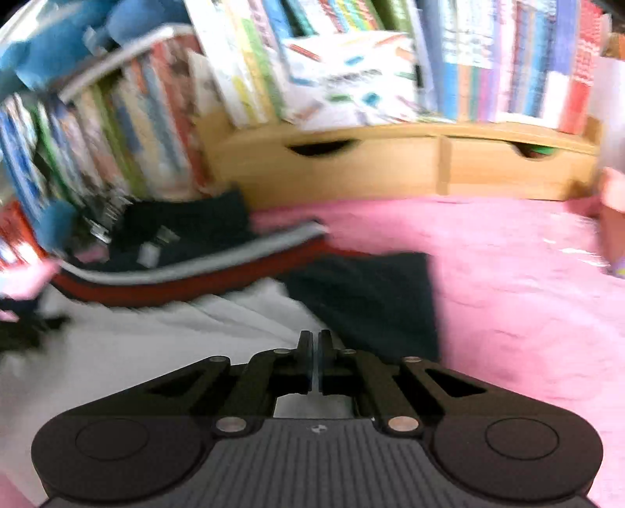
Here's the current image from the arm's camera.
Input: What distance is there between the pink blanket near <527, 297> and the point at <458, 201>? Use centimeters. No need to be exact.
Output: Around 15 centimeters.
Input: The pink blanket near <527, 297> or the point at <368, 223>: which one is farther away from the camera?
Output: The point at <368, 223> is deeper.
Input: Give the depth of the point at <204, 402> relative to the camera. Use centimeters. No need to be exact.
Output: 7 centimeters or so.
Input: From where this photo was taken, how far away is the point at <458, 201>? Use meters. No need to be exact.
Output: It's about 0.32 meters away.
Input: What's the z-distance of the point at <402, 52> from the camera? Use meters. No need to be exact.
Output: I'd estimate 0.24 meters.
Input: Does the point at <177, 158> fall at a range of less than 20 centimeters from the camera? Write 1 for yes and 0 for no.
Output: 0
